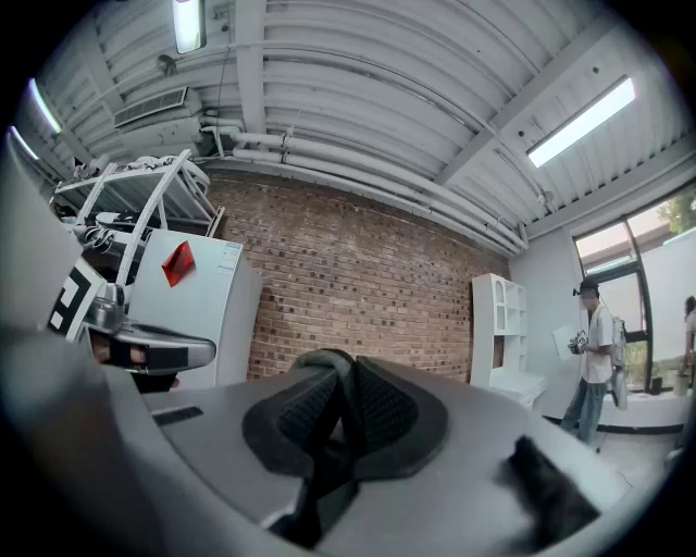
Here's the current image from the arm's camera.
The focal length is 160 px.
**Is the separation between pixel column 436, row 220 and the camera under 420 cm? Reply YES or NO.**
YES

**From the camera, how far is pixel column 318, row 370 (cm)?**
9 cm

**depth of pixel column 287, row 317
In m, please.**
1.16 m

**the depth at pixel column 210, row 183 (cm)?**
119 cm

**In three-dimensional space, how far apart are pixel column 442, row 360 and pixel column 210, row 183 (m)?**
2.90 m

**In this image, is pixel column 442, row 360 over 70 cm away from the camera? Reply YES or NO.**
YES

